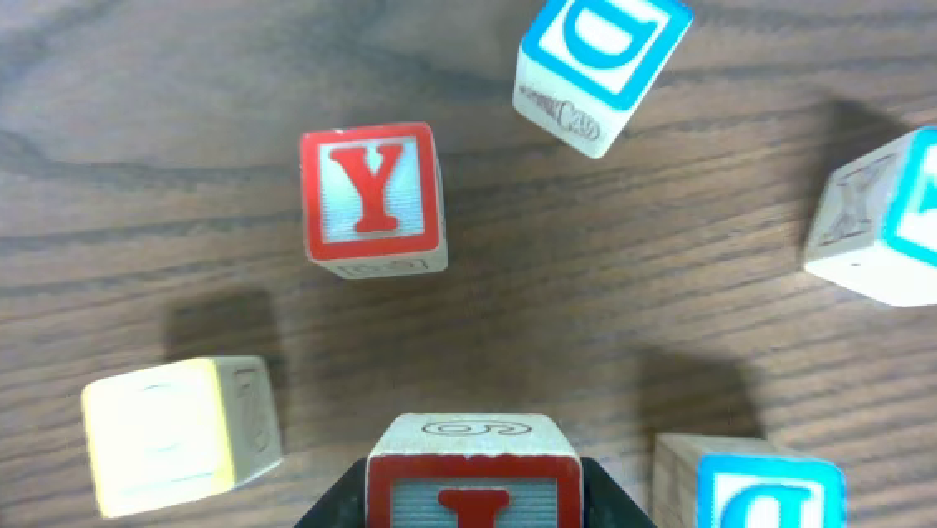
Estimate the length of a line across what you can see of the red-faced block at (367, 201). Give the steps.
Actual size ≈ 3.1 cm
Edge pixels: (304, 207), (442, 196)
Size in pixels = √((442 - 304)² + (207 - 196)²) = 138 px
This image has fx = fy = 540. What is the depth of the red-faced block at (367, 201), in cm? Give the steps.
Distance from the camera = focal length × actual size / size in pixels = 540 × 3.1 / 138 = 12.1 cm
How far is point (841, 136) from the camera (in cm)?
15.0
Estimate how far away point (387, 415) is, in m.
0.145
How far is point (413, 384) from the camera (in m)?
0.146
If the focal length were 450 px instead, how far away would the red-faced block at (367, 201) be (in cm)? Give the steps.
Distance from the camera = focal length × actual size / size in pixels = 450 × 3.1 / 138 = 10.1 cm
